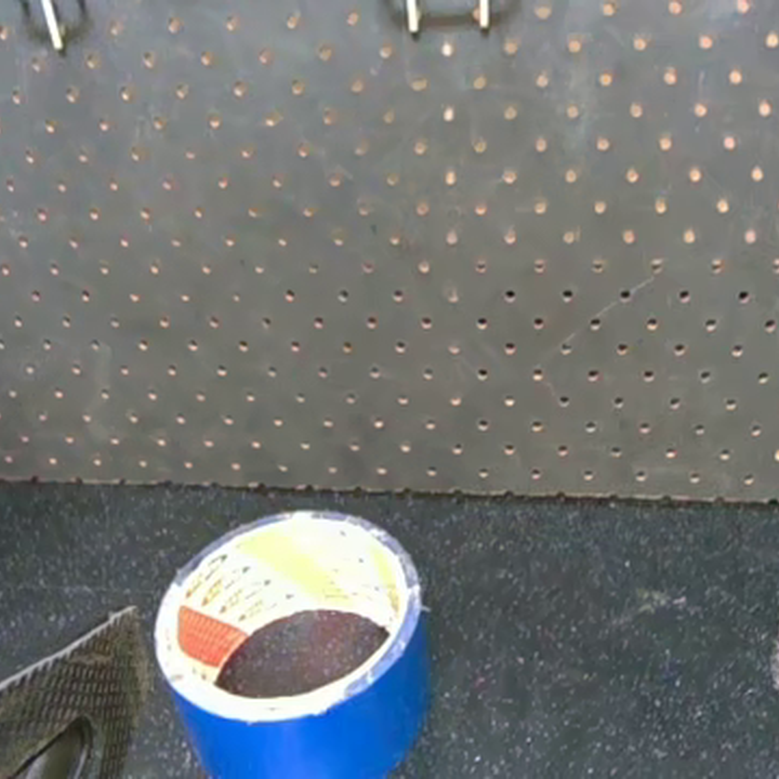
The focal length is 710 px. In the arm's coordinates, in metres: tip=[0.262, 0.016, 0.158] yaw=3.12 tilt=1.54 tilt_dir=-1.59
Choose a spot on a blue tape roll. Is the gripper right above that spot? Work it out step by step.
Blue tape roll: pixel (338, 732)
Spot straight below the gripper: below the picture
Gap right in the picture: about -0.042 m
Gap up in the picture: about 0.062 m
Picture right, in the arm's axes = (cos(yaw), sin(yaw)) = (cos(3.12), sin(3.12)) = (-1.000, 0.022)
Picture up, in the arm's axes = (-sin(yaw), cos(yaw)) = (-0.022, -1.000)
Move = gap right * picture right + gap up * picture up = -0.042 * (-1.000, 0.022) + 0.062 * (-0.022, -1.000) = (0.041, -0.063) m
Target = tip + move = (0.262, 0.016) + (0.041, -0.063) = (0.303, -0.047) m
Length of the move = sqrt(0.041^2 + (-0.063)^2) = 0.075 m
Lined up (within 0.02 m)? 0.075 >= 0.02, so no
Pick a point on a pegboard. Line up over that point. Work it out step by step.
Pegboard: pixel (678, 249)
Spot straight below the gripper: below the picture
Gap right in the picture: about 0.087 m
Gap up in the picture: about 0.225 m
Picture right, in the arm's axes = (cos(yaw), sin(yaw)) = (cos(3.12), sin(3.12)) = (-1.000, 0.022)
Picture up, in the arm's axes = (-sin(yaw), cos(yaw)) = (-0.022, -1.000)
Move = gap right * picture right + gap up * picture up = 0.087 * (-1.000, 0.022) + 0.225 * (-0.022, -1.000) = (-0.092, -0.223) m
Target = tip + move = (0.262, 0.016) + (-0.092, -0.223) = (0.170, -0.207) m
Length of the move = sqrt((-0.092)^2 + (-0.223)^2) = 0.241 m
Already lined up (within 0.02 m)? 0.241 >= 0.02, so no
